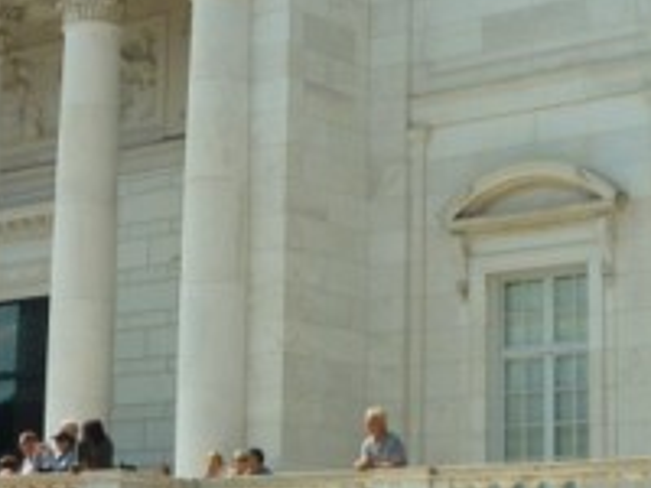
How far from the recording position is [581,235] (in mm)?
25493

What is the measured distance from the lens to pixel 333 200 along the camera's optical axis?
26643 mm

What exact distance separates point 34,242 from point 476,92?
27.6 ft

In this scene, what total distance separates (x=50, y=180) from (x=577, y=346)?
9.87 meters

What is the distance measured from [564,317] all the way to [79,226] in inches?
245

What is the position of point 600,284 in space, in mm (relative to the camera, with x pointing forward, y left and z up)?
(25179, -3160, -468)

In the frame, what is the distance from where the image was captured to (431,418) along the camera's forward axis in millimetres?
26344

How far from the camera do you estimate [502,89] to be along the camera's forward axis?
26418 millimetres

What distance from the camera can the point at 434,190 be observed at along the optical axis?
88.0 ft

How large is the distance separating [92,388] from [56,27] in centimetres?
742

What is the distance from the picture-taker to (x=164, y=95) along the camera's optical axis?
30.8 metres

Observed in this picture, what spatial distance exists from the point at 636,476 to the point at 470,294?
24.5ft

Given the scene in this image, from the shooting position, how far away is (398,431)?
26.4 meters

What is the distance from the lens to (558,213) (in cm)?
2558

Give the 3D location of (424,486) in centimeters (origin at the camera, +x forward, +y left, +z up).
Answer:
(2000, -91, -225)

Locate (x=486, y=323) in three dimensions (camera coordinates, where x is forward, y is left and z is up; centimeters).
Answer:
(2611, -193, -96)

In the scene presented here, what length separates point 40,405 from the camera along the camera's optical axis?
31.4m
